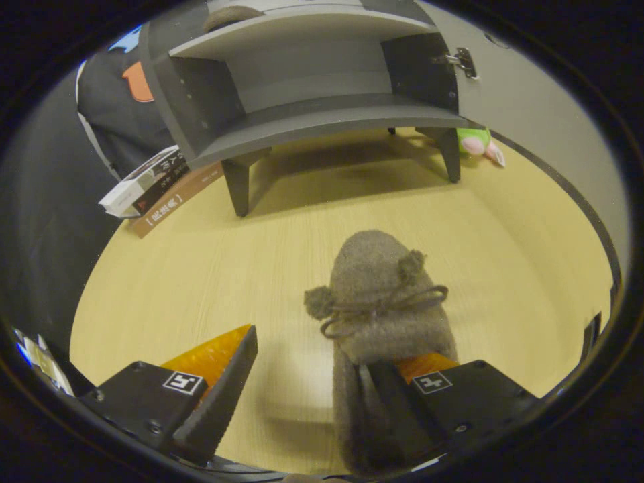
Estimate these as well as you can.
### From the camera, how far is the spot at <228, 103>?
From where the picture was taken, the spot at <228, 103> is about 30.9 cm away.

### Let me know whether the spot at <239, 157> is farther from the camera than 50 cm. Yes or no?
no

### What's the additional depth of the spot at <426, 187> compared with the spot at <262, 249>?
The difference in camera distance, the spot at <426, 187> minus the spot at <262, 249>, is 4.2 cm.

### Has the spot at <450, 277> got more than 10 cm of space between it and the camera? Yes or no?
yes

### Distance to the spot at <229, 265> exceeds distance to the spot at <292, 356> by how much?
In this image, the spot at <229, 265> is behind the spot at <292, 356> by roughly 9.0 cm.

